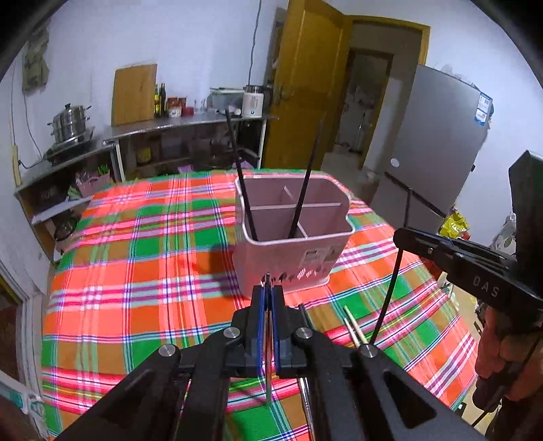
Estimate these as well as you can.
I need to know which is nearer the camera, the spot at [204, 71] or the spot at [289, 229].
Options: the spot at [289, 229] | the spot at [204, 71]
the spot at [289, 229]
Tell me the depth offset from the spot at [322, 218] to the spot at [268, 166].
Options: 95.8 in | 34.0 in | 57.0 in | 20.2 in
57.0 in
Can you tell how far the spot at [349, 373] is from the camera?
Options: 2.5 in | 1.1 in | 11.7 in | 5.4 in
2.5 in
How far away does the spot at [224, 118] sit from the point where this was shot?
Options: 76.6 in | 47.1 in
47.1 in
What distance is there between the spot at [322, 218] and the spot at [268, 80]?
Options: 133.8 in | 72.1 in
72.1 in
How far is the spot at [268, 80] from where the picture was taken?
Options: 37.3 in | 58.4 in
58.4 in
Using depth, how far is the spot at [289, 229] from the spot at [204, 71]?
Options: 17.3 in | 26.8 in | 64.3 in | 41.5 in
64.3 in
